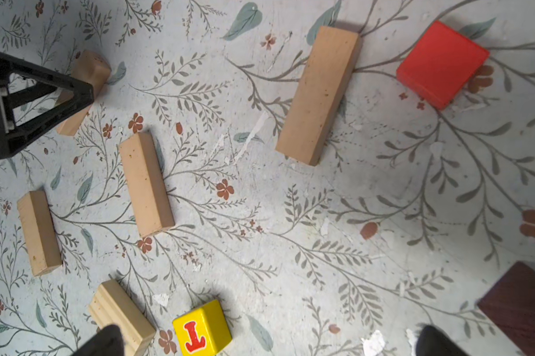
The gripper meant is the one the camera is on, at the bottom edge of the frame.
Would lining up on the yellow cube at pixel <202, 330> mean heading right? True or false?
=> False
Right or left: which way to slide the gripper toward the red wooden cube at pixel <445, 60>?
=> Right
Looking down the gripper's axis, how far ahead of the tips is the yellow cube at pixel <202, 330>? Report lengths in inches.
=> 2.7 in
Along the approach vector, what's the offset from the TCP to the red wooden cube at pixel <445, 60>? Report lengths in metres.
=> 0.093 m
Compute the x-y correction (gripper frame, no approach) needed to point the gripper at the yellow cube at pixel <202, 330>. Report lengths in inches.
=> Left: 1.7 in and down: 3.4 in
